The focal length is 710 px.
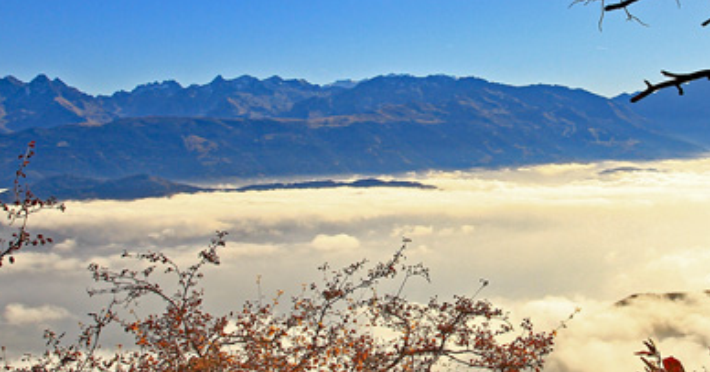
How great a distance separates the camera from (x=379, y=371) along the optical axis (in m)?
7.05

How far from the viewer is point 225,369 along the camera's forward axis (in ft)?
20.9

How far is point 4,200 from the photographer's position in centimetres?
571

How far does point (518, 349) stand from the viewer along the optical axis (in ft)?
23.2

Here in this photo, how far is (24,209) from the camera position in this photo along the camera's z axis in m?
5.62

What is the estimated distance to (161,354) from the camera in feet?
21.2
